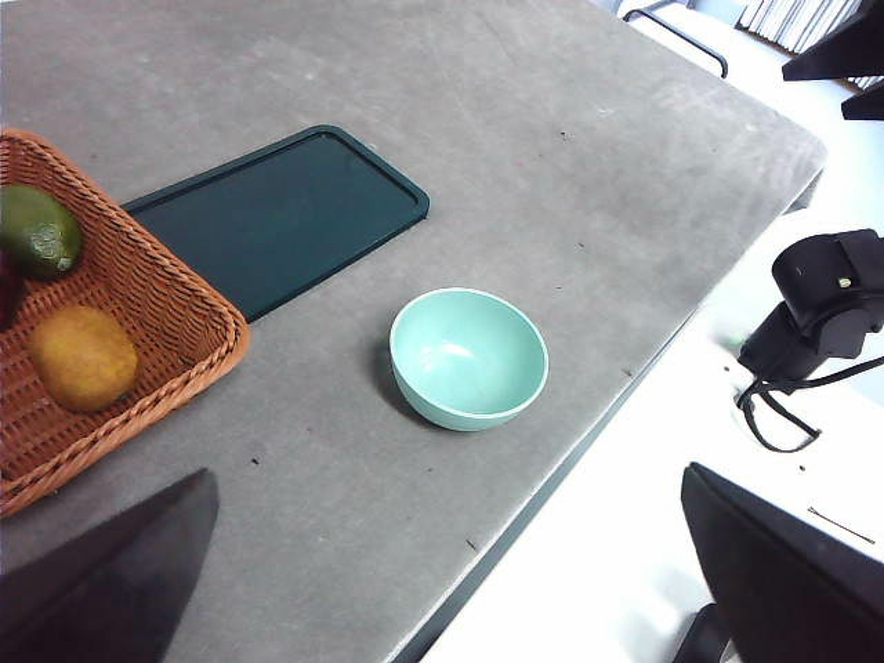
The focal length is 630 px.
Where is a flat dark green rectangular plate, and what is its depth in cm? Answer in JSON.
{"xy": [278, 213], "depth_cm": 57.9}
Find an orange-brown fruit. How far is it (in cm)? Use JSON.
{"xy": [83, 357], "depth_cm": 39.3}
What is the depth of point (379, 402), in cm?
48.1
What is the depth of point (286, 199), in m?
0.593
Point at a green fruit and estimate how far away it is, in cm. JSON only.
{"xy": [37, 229], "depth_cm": 43.9}
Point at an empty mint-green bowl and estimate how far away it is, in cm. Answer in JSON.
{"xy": [468, 357], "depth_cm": 51.9}
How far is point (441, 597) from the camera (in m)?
0.401
